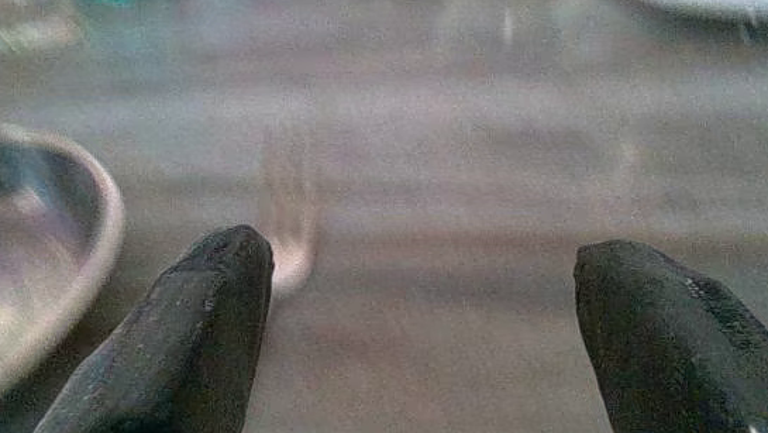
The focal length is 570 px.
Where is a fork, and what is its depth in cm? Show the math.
Position in the image: (290, 206)
Endpoints: (260, 211), (317, 214)
Size in pixels = sqrt((317 - 260)**2 + (214 - 211)**2) = 57 px
Real size ~ 2.0 cm
Distance from the camera = focal length * real size / size in pixels = 570 * 2.0 / 57 = 20.0 cm
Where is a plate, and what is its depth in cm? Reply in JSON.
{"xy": [14, 209], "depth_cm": 18.3}
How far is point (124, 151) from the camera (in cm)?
22.5
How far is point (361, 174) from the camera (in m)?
0.207
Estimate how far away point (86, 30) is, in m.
0.327
